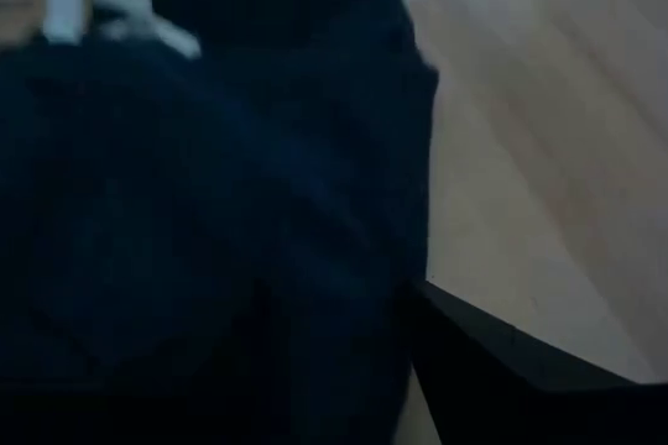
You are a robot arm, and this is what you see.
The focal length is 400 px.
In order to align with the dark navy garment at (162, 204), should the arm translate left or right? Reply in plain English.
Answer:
Horizontally, the dark navy garment at (162, 204) is offset from the gripper to the left.
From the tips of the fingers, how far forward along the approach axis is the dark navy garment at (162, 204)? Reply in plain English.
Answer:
The approach depth from the fingertips to the dark navy garment at (162, 204) is about 32 mm.
